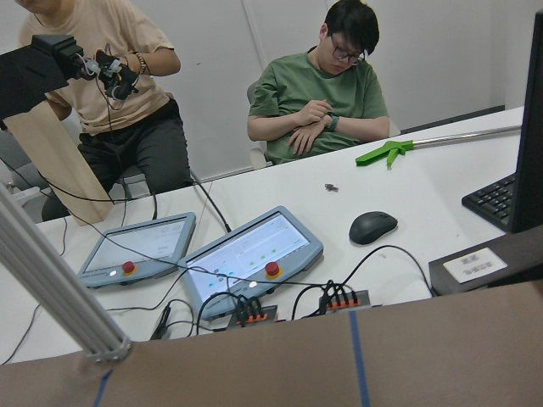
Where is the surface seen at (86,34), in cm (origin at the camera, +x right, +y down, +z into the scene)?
(-68.4, -62.0, 144.3)

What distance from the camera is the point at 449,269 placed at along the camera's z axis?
63.8 centimetres

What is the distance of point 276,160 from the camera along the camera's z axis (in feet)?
5.079

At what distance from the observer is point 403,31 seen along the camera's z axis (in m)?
2.135

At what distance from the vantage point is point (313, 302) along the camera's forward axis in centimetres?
74.9

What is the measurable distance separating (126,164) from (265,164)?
57.6 cm

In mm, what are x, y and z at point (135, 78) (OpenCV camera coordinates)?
(-413, -373, 1182)

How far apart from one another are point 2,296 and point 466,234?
120.6 centimetres

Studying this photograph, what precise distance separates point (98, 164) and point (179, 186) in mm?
418

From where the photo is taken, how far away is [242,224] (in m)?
1.030

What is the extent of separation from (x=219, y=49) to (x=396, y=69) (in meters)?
1.017

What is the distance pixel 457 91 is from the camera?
7.596 ft

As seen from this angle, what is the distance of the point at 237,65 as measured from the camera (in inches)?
88.71

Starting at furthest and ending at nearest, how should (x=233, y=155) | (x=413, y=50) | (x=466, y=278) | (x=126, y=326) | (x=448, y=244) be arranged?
(x=233, y=155), (x=413, y=50), (x=126, y=326), (x=448, y=244), (x=466, y=278)

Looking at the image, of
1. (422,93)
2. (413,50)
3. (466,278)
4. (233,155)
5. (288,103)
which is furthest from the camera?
(233,155)

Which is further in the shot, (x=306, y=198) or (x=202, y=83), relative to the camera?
(x=202, y=83)

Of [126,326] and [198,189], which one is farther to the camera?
[198,189]

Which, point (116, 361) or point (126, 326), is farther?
point (126, 326)

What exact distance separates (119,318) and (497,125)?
3.494 feet

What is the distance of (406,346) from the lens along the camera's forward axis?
1.692ft

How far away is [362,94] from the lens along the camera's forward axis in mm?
1508

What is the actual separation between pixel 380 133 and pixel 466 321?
3.369 ft

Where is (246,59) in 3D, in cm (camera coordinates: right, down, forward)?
(-14.8, -81.2, 223.3)
